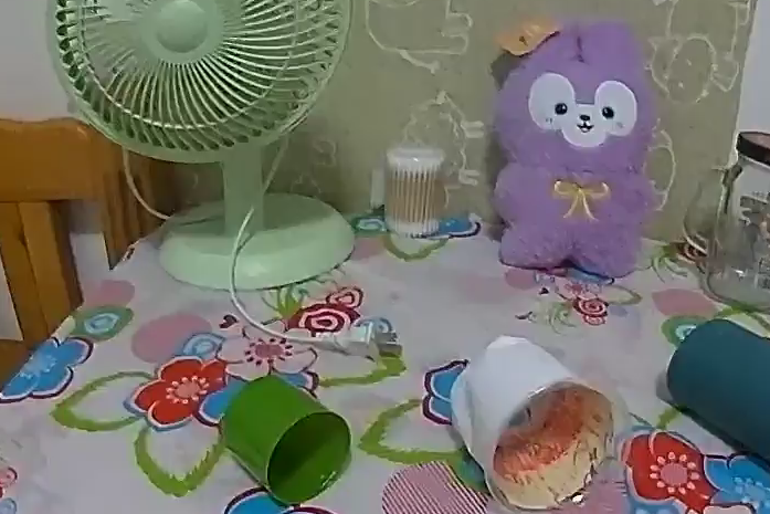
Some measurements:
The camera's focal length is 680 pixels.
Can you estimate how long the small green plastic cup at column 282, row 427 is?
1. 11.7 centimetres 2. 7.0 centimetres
2

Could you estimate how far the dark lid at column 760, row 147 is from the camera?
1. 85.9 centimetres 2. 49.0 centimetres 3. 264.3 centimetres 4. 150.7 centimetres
2

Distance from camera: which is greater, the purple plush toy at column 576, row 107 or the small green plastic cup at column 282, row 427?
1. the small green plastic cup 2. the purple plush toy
2

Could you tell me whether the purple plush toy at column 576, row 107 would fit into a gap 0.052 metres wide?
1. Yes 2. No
2

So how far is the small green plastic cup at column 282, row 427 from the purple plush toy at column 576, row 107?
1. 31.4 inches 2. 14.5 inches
2

